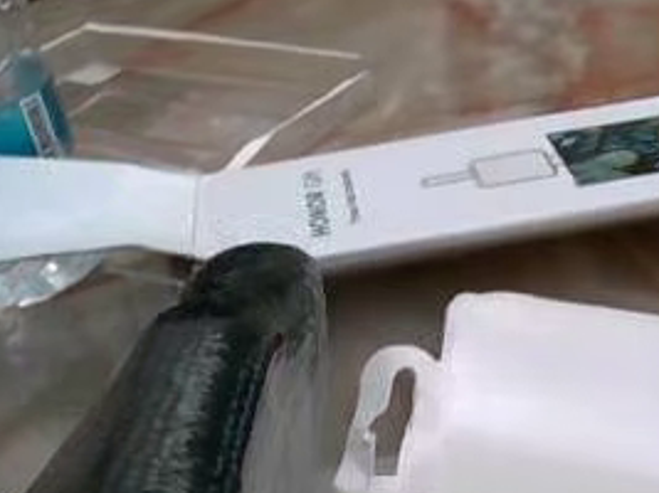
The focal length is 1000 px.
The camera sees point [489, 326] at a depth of 0.216 m.
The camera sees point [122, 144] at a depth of 0.417 m.
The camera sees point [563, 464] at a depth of 0.169 m.
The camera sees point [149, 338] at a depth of 0.075 m.
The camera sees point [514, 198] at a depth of 0.252 m.
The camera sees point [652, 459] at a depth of 0.168 m.
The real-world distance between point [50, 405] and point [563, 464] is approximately 0.144 m.
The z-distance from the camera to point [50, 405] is 0.260 m.
